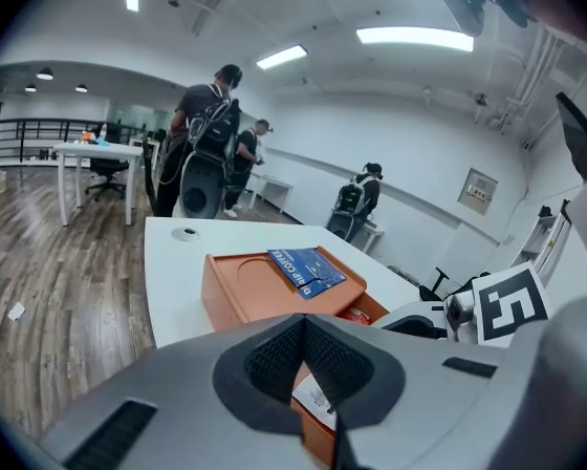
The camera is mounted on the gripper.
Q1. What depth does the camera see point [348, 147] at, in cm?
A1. about 272.7 cm

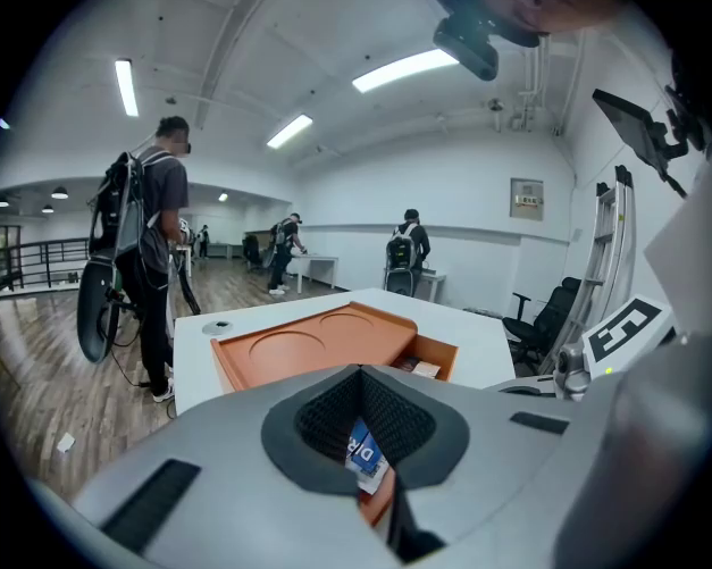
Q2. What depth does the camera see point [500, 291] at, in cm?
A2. about 198.9 cm

